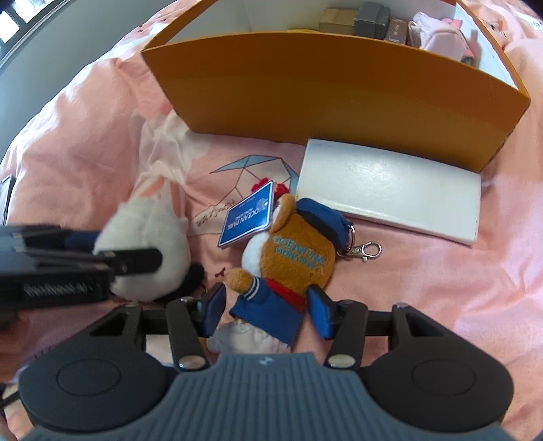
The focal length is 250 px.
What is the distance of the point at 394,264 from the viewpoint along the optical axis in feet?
0.555

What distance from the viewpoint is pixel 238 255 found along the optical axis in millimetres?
215

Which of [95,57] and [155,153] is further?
[95,57]

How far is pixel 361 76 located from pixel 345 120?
4.6 cm

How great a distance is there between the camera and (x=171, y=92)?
0.201 meters

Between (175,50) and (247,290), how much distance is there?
7.04 inches

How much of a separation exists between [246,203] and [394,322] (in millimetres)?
138

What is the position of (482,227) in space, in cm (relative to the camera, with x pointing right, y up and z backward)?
(18.4, 0.1, -16.2)

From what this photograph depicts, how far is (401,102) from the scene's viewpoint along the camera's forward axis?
0.452 ft

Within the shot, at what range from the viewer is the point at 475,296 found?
13.9 centimetres

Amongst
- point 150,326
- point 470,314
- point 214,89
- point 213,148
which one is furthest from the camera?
point 213,148

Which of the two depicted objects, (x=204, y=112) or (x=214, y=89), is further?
(x=204, y=112)

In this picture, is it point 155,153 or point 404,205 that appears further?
point 155,153

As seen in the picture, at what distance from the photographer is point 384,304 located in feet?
0.520

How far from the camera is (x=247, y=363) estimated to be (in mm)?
53

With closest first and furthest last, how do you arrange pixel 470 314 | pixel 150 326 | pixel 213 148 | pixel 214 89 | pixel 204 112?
pixel 150 326, pixel 470 314, pixel 214 89, pixel 204 112, pixel 213 148

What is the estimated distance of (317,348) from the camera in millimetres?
163

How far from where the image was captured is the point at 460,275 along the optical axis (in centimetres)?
14.7

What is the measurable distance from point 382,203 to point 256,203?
0.094 metres

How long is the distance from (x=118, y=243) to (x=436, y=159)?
0.257 m

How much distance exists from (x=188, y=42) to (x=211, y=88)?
0.050 m

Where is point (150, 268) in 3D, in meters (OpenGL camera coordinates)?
(-0.084, -0.029, -0.168)

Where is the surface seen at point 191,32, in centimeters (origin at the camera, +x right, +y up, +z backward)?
(-8.2, 21.1, -20.4)
